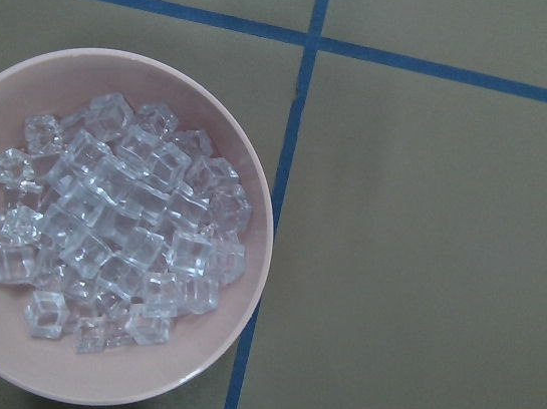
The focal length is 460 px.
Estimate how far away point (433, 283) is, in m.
0.36
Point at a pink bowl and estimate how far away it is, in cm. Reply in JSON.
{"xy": [55, 83], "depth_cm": 27.9}
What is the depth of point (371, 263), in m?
0.36
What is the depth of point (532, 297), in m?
0.36
